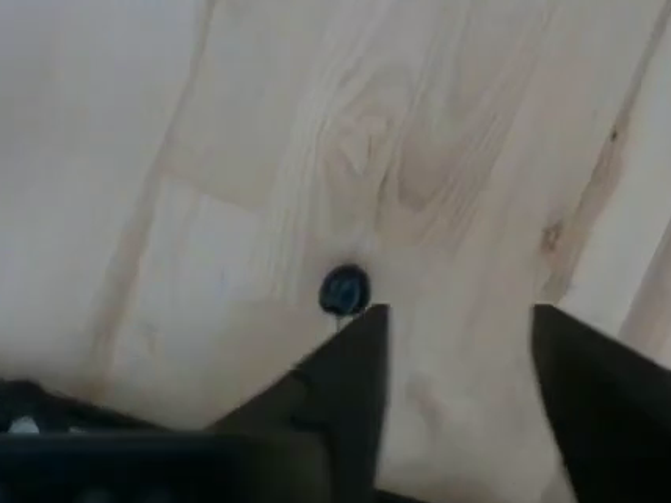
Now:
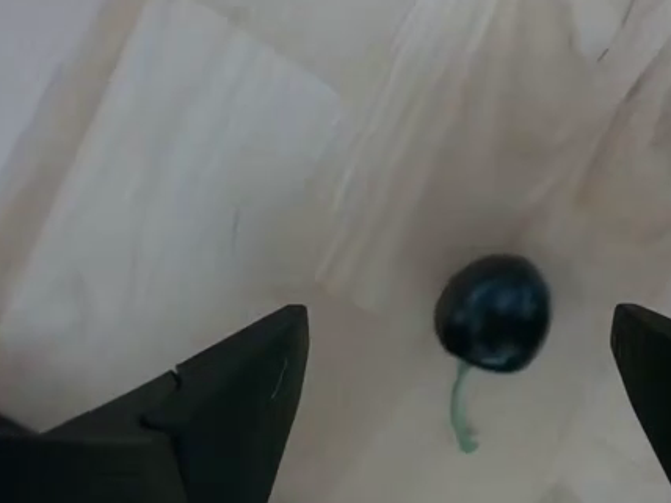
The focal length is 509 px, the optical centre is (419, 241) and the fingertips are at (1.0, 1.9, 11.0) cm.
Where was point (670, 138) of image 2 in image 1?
[406, 196]
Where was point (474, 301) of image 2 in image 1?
[333, 288]
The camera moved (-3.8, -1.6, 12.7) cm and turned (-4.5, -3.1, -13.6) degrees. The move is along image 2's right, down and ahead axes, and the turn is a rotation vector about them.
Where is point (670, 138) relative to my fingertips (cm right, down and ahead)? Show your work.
Same point in image 1: (406, 196)
Lens distortion: small
With the camera's turn undone = (406, 196) rotated by (4.5, 3.1, 13.6) degrees = (449, 157)
Parallax in x = 449 - 670 = -221 px
Pixels from centre = 449 - 419 = 30 px
Depth = (focal length * move right - pixels from centre * move ahead) / parallax = (509 * (-3.8) - 30 * 12.7) / (-221) = (-1934.2 - 381) / (-221) = -2315.2 / (-221) = 10.5 cm
Right of the camera = (x - centre x) * depth / focal length = (670 - 419) * 10.5 / 509 = 5.2 cm
Down from the camera = (y - centre y) * depth / focal length = (138 - 241) * 10.5 / 509 = -2.1 cm
From the fingertips = (right, down, depth) - fingertips = (5.2, -2.1, 10.5) - (1.0, 1.9, 11.0) = (4.2, -4.0, -0.5) cm
Between the fingers? no
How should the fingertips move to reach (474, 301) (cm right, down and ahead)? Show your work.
Same point in image 1: (333, 288)
Lens distortion: small
With the camera's turn undone = (333, 288) rotated by (4.5, 3.1, 13.6) degrees = (357, 230)
Parallax in x = 357 - 474 = -117 px
Pixels from centre = 357 - 419 = -62 px
Depth = (focal length * move right - pixels from centre * move ahead) / parallax = (509 * (-3.8) - (-62) * 12.7) / (-117) = (-1934.2 - (-787.4)) / (-117) = -1146.8 / (-117) = 9.8 cm
Right of the camera = (x - centre x) * depth / focal length = (474 - 419) * 9.8 / 509 = 1.1 cm
Down from the camera = (y - centre y) * depth / focal length = (301 - 241) * 9.8 / 509 = 1.2 cm
From the fingertips = (right, down, depth) - fingertips = (1.1, 1.2, 9.8) - (1.0, 1.9, 11.0) = (0.1, -0.7, -1.2) cm
Between the fingers? maybe
